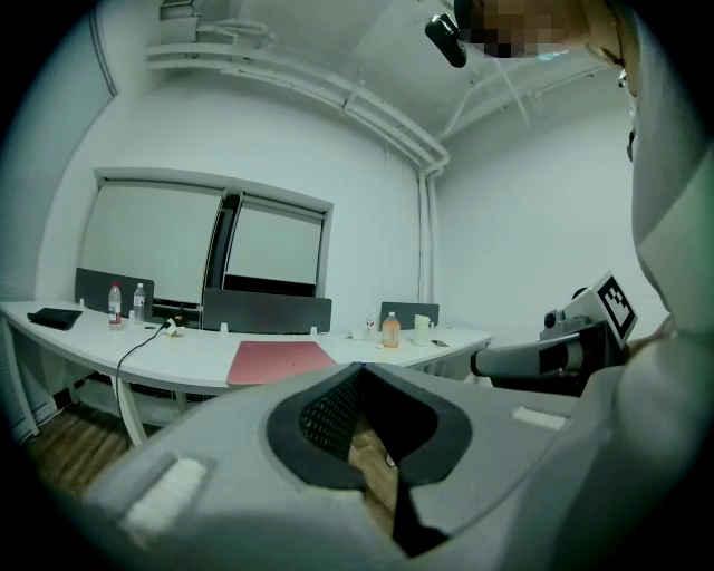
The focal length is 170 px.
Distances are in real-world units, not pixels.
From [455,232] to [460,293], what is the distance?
0.693 metres

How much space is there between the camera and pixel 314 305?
1.068 meters

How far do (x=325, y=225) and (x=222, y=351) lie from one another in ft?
3.820

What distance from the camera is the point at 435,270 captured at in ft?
5.867

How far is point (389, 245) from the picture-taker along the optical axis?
1.568 metres

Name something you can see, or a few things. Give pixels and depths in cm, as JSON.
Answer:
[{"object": "red slab", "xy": [281, 360], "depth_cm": 58.9}]

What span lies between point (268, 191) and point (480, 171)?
2125 millimetres

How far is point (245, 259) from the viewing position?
108.3cm

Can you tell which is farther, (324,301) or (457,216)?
(457,216)

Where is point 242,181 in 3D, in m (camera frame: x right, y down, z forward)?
(-0.798, -0.700, 0.923)

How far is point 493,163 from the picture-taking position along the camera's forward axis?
1277mm

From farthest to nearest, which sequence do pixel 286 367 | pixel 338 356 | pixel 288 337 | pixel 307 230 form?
1. pixel 307 230
2. pixel 288 337
3. pixel 338 356
4. pixel 286 367

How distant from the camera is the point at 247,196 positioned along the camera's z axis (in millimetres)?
1063

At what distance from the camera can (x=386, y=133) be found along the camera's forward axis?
1486 mm

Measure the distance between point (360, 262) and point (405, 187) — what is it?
45.17 inches

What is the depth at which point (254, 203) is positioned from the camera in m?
1.112

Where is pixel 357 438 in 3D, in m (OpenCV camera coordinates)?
(-0.005, 1.114, 0.939)

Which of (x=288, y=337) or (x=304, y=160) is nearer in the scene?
(x=288, y=337)
